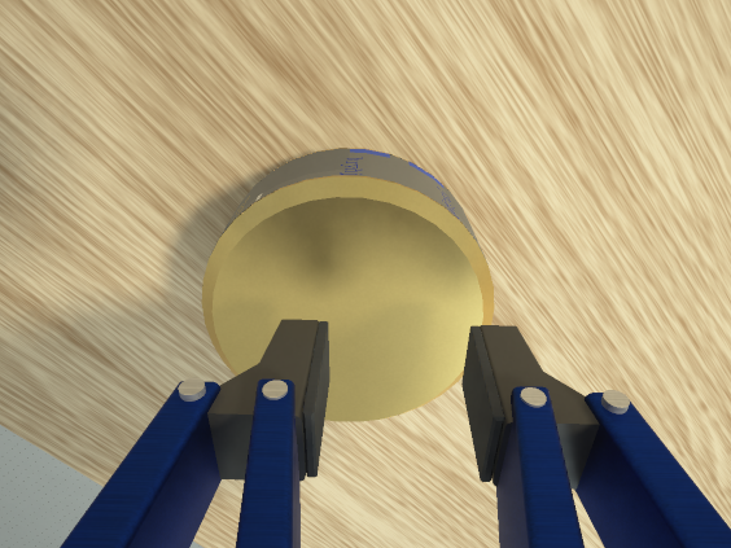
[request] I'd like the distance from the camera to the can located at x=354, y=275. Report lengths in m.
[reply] Estimated at 0.136 meters.
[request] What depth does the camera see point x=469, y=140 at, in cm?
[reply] Approximately 15.3 centimeters.
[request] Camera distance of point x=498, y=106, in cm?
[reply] Looks like 14.8 centimeters.
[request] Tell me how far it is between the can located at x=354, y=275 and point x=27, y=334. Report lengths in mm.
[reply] Roughly 135 millimeters in a straight line.
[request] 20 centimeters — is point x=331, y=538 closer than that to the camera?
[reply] No.
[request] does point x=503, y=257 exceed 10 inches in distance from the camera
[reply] No.
